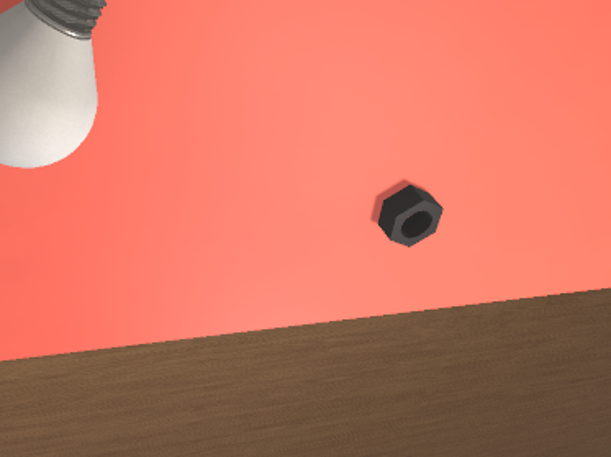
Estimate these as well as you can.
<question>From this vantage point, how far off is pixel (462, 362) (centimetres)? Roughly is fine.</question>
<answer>253cm</answer>
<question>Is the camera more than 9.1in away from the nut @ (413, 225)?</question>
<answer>yes</answer>
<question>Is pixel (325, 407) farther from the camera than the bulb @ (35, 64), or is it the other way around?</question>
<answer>pixel (325, 407)</answer>
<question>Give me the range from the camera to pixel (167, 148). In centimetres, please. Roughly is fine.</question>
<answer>31cm</answer>
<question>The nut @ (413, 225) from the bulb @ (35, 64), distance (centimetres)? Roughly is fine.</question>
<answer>26cm</answer>
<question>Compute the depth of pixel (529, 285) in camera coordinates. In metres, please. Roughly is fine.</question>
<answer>0.51m</answer>
